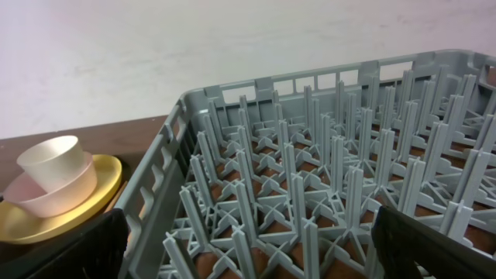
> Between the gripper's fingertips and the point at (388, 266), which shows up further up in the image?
The gripper's fingertips
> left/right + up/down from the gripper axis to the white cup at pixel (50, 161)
264 millimetres to the left; 96 millimetres down
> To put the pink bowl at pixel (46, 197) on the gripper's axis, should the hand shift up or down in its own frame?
Down
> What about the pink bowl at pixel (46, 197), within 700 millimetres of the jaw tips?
Yes
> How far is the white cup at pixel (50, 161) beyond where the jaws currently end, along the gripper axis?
218 millimetres
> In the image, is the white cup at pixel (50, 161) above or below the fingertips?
Above
